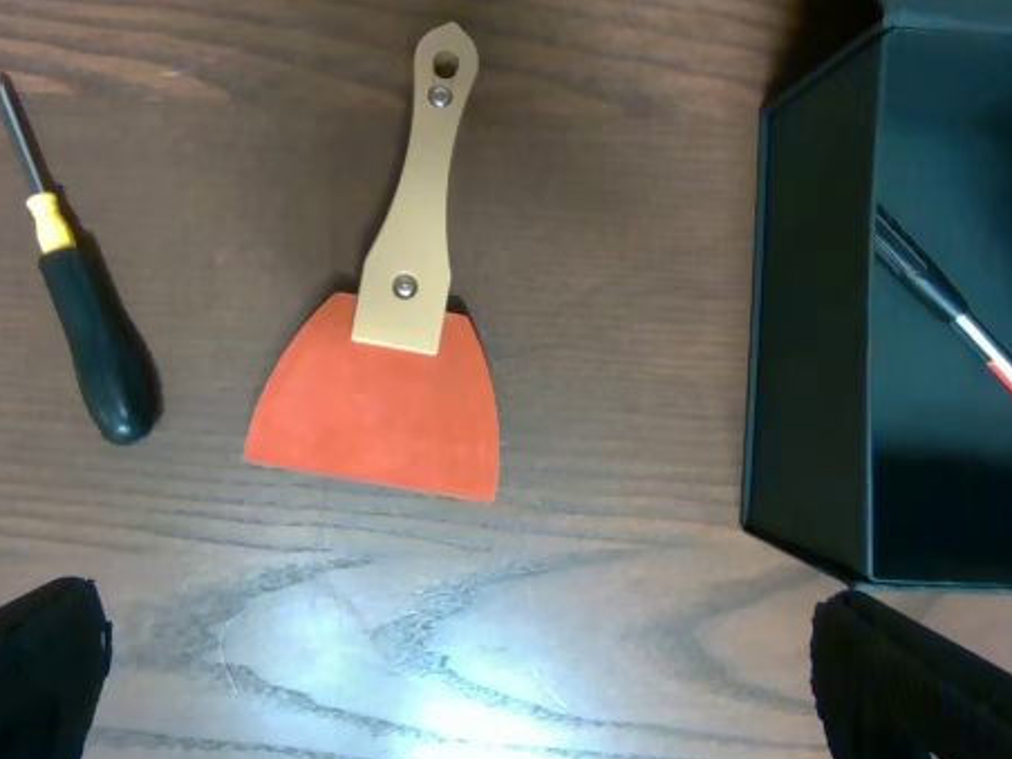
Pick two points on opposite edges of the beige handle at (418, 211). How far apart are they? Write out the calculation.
Real size ≈ 12.7 cm
Edge pixels: (394, 348), (451, 24)
Size in pixels = √((451 - 394)² + (348 - 24)²) = 329 px
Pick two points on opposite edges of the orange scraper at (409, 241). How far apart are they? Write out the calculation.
Real size ≈ 17.9 cm
Edge pixels: (369, 483), (446, 26)
Size in pixels = √((446 - 369)² + (483 - 26)²) = 463 px
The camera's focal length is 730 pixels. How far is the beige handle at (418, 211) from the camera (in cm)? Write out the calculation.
Depth = focal length × real size / size in pixels = 730 × 12.7 / 329 = 28.2 cm
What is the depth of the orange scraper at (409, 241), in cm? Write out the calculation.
Depth = focal length × real size / size in pixels = 730 × 17.9 / 463 = 28.2 cm
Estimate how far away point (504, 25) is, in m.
0.297
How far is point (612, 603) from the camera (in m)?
0.301
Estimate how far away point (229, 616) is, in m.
0.287
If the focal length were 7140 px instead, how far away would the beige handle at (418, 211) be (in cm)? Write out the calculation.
Depth = focal length × real size / size in pixels = 7140 × 12.7 / 329 = 275.6 cm
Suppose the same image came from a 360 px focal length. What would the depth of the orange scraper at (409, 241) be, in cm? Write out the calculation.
Depth = focal length × real size / size in pixels = 360 × 17.9 / 463 = 13.9 cm
